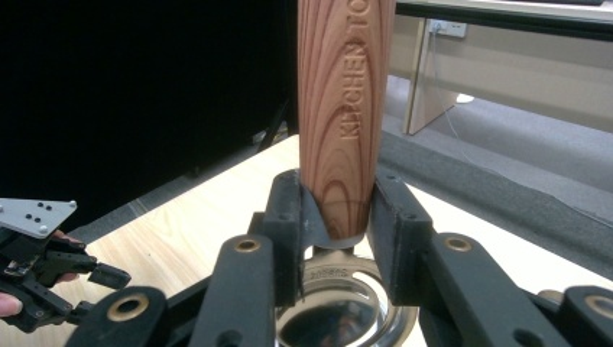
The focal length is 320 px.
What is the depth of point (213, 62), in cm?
116.1
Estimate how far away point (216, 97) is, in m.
1.239
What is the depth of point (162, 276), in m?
0.437
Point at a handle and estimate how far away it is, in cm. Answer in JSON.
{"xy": [344, 109], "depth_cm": 8.2}
